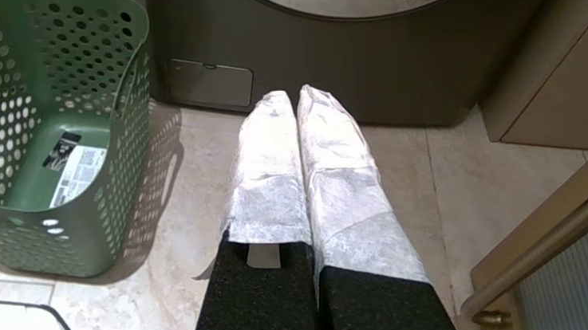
Seen from the camera, the spot at pixel (147, 127) lies at a depth of 91.0 cm.
Seen from the camera, the spot at pixel (408, 111) lies at a depth of 103.6 cm.
Seen from the camera, the spot at pixel (385, 102) lies at a depth of 101.4 cm.
Seen from the camera, the spot at pixel (171, 22) lies at a depth of 85.5 cm.
Seen from the camera, the spot at pixel (53, 227) lies at a depth of 61.2 cm.
Seen from the camera, the spot at pixel (250, 17) lies at a depth of 83.1 cm.
Seen from the camera, the spot at pixel (8, 47) lies at a depth of 81.7 cm.
